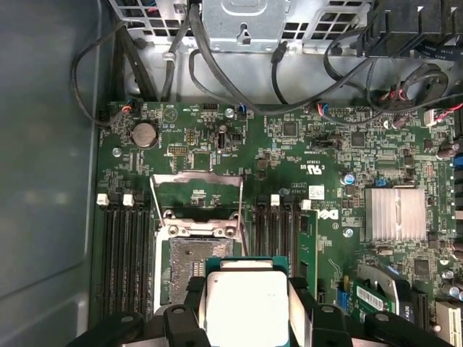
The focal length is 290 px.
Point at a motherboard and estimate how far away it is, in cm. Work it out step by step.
Pixel: (203, 181)
Opposite edges: (96, 212), (455, 218)
Apparent size = √((455 − 96)² + (218 − 212)²) = 359 px
Physical size ≈ 29.9 cm
Depth = focal length × physical size / apparent size = 290 × 29.9 / 359 = 24.2 cm
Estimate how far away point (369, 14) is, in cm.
19.8
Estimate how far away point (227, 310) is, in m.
0.148
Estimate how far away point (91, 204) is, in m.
0.233
